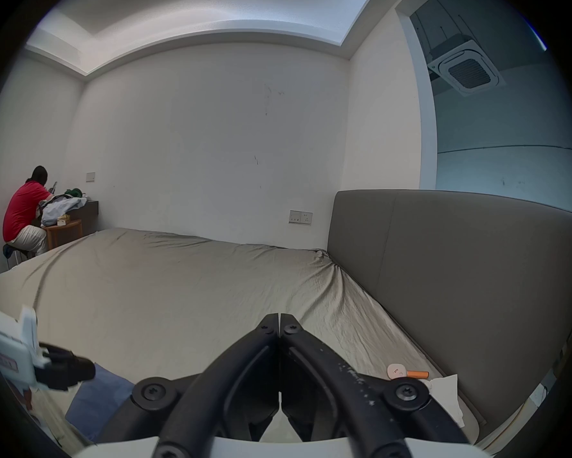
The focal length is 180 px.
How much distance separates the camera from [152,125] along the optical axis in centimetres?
113.5

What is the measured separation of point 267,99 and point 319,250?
4.264 ft

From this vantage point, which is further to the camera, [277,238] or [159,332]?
[277,238]

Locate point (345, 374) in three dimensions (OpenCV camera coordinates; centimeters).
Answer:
(2.2, 5.2, 5.0)

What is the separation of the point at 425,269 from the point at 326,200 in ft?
3.36

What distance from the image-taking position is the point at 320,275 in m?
0.98

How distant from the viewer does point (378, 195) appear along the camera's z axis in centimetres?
78.4

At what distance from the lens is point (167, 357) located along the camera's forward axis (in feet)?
1.00

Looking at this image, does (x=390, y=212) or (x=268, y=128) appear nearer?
(x=390, y=212)

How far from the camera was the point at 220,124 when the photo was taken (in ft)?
4.01

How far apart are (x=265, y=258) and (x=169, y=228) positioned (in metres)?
0.88

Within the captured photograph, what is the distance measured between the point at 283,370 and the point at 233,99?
1632 millimetres

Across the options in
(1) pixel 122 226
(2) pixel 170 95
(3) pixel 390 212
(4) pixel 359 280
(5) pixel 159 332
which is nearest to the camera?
(5) pixel 159 332

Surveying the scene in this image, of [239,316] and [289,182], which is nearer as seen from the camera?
[239,316]

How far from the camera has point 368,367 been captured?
36.1 cm

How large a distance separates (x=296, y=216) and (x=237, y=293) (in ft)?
2.81

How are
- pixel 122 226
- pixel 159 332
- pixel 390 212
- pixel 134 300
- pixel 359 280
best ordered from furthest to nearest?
pixel 122 226, pixel 359 280, pixel 390 212, pixel 134 300, pixel 159 332

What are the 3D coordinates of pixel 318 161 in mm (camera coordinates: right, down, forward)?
(250, -529, 1355)

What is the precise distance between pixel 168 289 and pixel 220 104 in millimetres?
1376

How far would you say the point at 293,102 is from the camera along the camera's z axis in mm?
1251

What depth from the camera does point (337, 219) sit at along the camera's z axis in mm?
1269

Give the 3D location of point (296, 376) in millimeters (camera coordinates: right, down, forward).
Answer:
(5, 69, 67)

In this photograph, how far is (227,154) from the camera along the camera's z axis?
4.177ft
